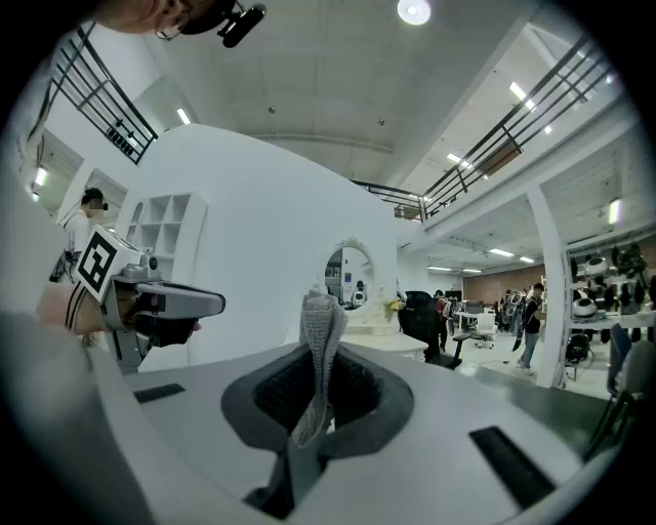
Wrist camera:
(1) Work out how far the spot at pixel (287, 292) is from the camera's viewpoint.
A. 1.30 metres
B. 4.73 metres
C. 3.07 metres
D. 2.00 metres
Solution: A
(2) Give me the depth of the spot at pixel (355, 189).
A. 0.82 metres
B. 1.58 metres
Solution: B
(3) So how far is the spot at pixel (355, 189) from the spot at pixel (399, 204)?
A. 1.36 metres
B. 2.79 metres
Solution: B
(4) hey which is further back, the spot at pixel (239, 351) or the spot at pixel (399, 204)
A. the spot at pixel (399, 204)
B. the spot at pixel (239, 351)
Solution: A
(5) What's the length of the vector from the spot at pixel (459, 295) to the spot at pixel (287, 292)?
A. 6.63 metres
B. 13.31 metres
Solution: A
